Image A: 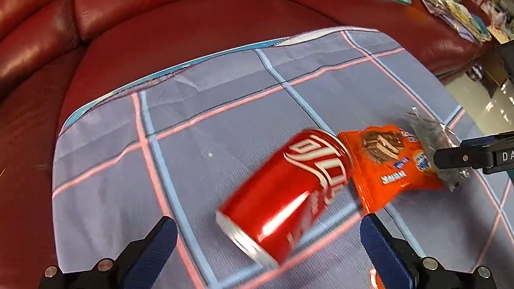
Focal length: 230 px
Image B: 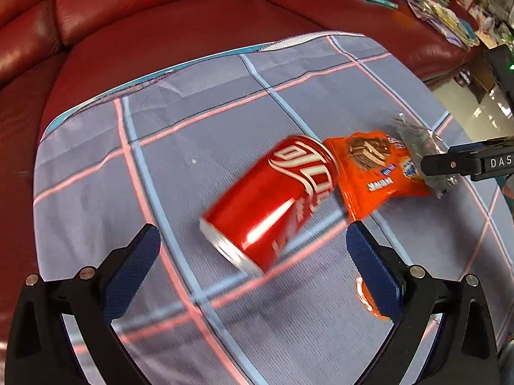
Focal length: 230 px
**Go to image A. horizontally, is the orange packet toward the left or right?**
Right

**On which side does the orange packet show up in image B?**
Right

